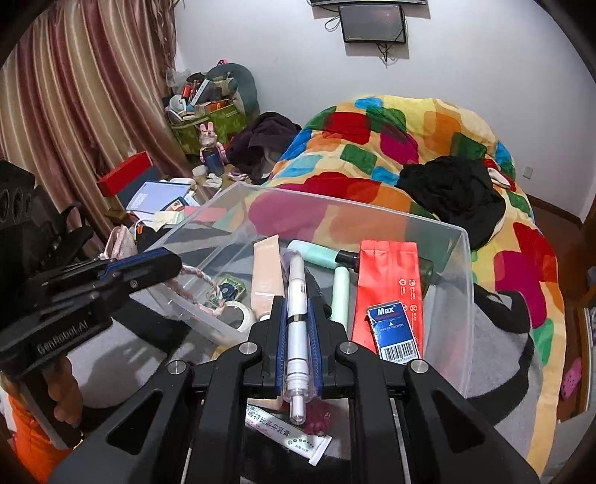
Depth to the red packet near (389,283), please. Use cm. 17.1 centimetres
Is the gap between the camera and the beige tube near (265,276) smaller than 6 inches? No
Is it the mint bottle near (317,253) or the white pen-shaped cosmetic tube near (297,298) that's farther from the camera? The mint bottle
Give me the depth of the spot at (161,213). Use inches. 28.0 inches
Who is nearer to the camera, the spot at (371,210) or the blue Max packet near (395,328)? The blue Max packet near (395,328)
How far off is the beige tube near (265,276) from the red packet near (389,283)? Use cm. 12.0 centimetres
